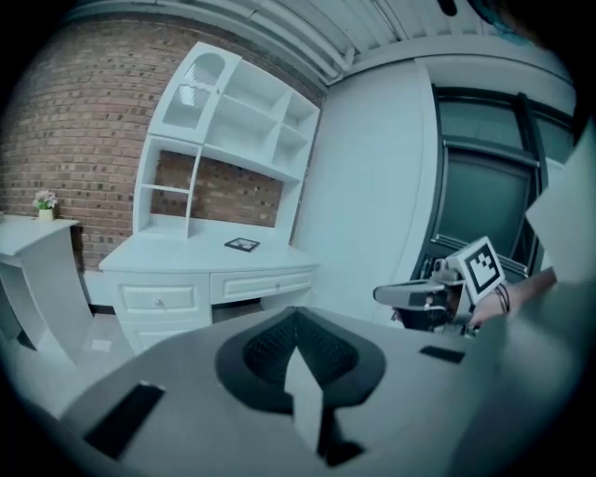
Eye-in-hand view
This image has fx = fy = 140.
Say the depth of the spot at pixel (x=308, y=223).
137.6 centimeters
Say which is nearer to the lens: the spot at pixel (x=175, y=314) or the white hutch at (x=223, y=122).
the spot at pixel (x=175, y=314)
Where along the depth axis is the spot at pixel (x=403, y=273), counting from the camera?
75.9 centimeters
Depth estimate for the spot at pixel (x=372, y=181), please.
93.1 centimeters
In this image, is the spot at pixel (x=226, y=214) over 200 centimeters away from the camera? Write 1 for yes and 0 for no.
0
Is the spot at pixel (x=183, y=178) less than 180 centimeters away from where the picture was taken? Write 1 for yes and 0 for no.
1
